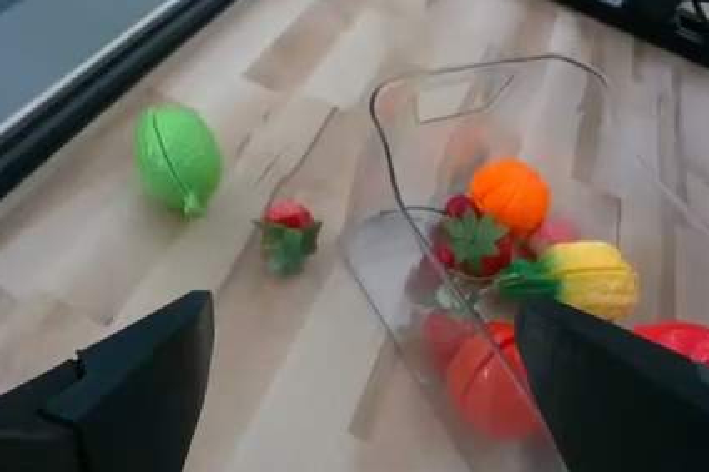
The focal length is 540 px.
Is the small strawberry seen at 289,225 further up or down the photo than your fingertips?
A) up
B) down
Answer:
A
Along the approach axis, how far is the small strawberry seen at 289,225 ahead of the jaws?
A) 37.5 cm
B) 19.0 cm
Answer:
B
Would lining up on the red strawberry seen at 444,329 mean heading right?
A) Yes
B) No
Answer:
A
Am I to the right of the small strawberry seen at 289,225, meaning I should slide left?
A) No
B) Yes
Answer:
B
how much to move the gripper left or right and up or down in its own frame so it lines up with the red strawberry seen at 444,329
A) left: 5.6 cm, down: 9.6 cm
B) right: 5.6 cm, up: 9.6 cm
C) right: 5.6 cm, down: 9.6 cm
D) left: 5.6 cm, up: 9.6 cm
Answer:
C
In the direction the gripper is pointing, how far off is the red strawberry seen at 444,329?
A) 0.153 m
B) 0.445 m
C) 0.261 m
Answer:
A
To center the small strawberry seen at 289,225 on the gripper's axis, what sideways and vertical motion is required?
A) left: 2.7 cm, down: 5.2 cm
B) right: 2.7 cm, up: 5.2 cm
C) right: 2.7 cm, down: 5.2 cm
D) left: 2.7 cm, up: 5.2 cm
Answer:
A
